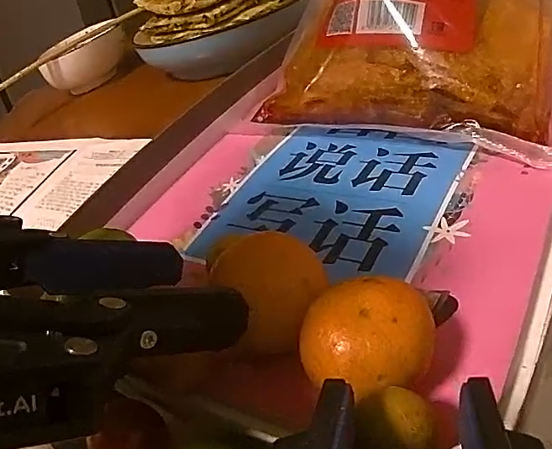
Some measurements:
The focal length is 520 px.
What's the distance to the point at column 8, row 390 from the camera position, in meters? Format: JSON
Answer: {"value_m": 0.082}
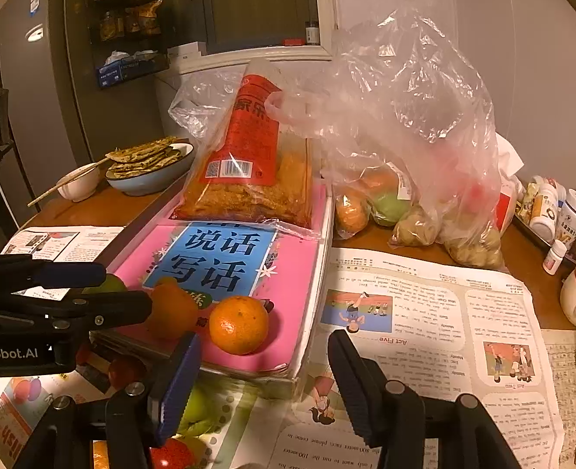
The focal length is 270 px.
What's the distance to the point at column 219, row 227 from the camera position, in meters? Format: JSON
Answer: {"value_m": 0.315}
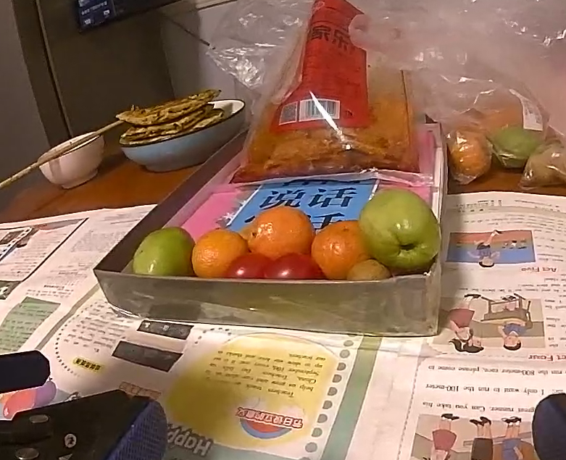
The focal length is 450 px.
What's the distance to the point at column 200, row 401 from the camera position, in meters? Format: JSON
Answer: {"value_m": 0.222}
